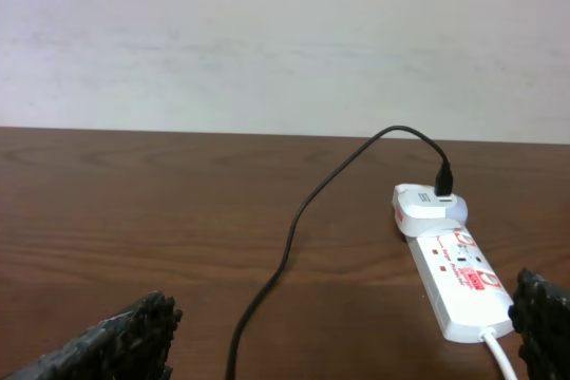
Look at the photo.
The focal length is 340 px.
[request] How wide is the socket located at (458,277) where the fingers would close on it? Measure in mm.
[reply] Looks like 62mm.
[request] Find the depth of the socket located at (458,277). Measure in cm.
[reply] Roughly 30cm from the viewpoint.
